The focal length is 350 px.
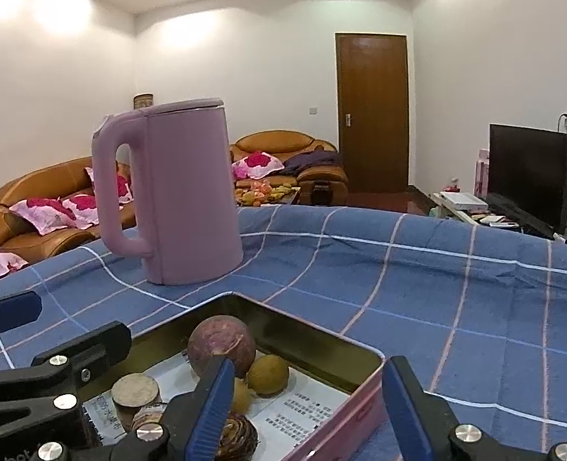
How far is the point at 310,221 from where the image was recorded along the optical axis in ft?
1.486

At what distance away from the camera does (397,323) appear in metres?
0.297

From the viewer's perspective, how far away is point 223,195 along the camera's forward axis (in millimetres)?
422

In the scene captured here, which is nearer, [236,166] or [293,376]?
[293,376]

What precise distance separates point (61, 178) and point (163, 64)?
235.3 cm

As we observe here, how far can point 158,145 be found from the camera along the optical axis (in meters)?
0.366

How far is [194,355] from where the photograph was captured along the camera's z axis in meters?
0.224

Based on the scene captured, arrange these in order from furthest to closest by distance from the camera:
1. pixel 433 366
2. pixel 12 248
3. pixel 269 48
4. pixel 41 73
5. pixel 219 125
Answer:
pixel 269 48
pixel 41 73
pixel 12 248
pixel 219 125
pixel 433 366

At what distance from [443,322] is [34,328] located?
42.6cm

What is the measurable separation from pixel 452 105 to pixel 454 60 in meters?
0.430

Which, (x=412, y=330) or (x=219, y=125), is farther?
(x=219, y=125)

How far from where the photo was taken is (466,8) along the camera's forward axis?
2152mm

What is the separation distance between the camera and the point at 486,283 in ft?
0.993

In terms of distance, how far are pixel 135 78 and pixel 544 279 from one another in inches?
194.46

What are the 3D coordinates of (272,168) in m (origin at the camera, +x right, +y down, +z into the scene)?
(-0.107, -0.613, 3.451)

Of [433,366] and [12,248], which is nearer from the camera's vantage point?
[433,366]

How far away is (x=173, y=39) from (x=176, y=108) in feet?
14.889

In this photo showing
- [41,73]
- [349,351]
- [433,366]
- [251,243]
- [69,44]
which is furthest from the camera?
[69,44]

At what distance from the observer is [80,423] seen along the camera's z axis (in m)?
0.077

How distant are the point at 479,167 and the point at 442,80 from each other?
54.57 inches

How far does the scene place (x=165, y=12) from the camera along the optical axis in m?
3.888

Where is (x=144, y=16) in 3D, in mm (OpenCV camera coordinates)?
(-1908, -2960, 3910)

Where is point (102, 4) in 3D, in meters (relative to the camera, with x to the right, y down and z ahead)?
(-2.194, -2.781, 3.210)
